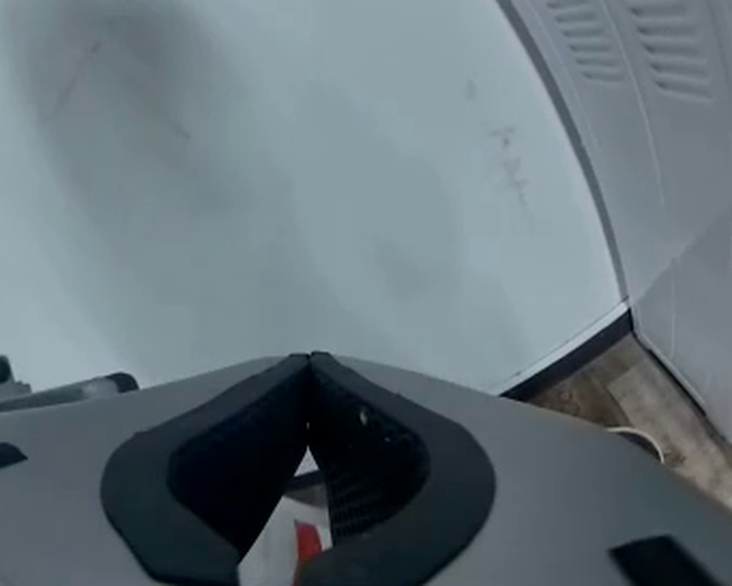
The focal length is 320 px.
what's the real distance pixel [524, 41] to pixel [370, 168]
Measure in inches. 7.9 inches
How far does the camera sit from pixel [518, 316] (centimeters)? 50.4 centimeters
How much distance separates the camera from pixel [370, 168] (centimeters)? 32.5 centimeters
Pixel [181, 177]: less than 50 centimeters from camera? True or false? True
